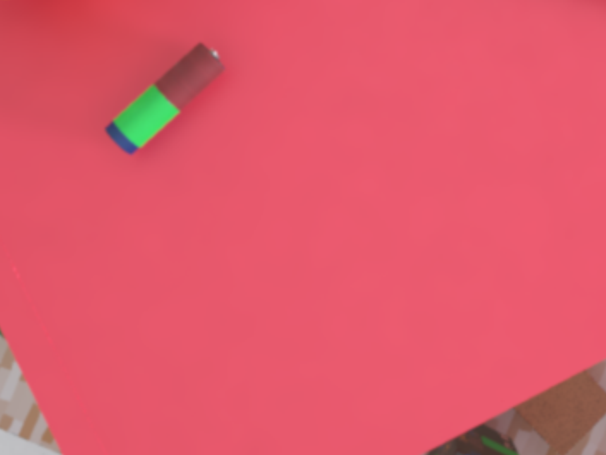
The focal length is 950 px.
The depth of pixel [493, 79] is 14.5 in.
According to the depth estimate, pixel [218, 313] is 14.9 in from the camera.
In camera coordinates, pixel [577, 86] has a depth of 14.3 in.
